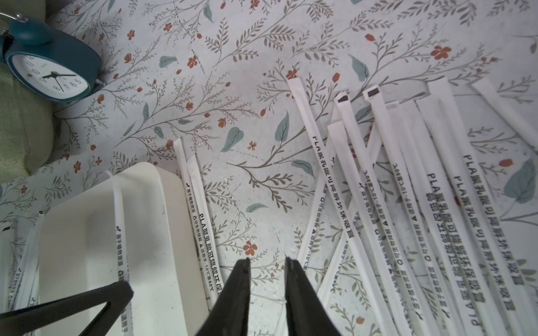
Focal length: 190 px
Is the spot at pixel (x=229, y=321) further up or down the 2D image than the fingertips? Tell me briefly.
The spot at pixel (x=229, y=321) is further down in the 2D image.

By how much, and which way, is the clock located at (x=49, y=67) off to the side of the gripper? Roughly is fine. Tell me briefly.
302mm left, more or less.

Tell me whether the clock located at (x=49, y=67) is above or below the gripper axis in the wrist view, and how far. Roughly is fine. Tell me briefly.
85mm up relative to the gripper axis.

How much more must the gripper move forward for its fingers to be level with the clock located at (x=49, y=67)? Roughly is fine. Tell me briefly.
223mm ahead.

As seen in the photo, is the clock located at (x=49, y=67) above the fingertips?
Yes.

